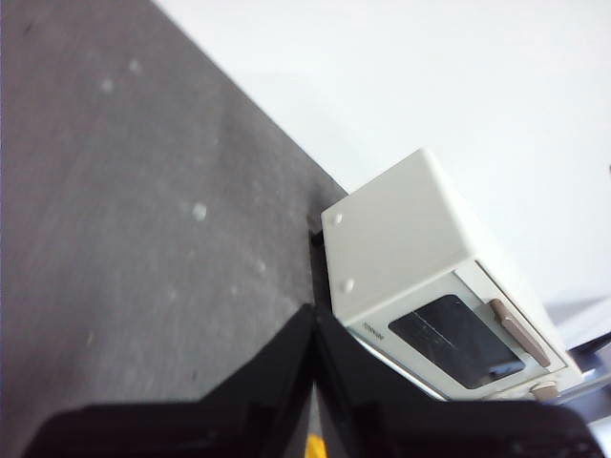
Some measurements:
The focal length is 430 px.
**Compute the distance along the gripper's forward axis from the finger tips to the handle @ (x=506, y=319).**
28.9cm.

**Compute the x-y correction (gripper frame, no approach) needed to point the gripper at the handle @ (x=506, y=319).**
Right by 20.2cm, down by 17.6cm.

